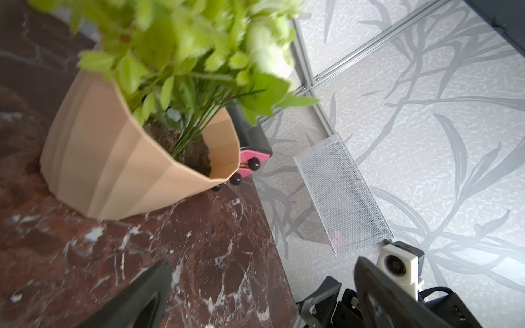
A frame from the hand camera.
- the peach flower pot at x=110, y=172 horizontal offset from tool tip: Left by 14 cm.
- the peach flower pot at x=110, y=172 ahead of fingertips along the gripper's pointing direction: 9 cm.
